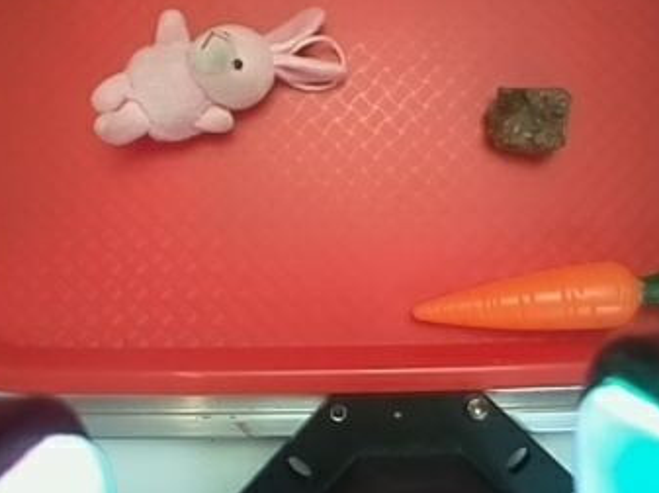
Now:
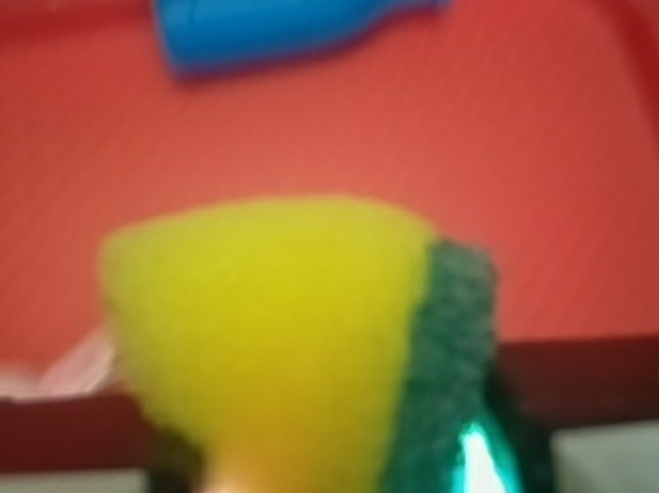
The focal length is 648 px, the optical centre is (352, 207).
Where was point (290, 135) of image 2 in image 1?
out of view
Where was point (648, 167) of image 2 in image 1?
out of view
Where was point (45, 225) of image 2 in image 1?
out of view
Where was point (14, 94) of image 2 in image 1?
out of view
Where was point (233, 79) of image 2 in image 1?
out of view
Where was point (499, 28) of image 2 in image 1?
out of view
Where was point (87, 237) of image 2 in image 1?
out of view
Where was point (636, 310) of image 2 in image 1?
out of view
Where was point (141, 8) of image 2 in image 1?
out of view
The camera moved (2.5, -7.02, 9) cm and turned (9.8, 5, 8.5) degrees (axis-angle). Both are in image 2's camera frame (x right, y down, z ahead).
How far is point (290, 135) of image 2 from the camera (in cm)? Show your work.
Match in image 1: out of view, so can't triangulate
Depth by eye ≈ 23.2 cm
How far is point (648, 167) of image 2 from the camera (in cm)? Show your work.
Match in image 1: out of view, so can't triangulate
Depth by eye ≈ 24.2 cm
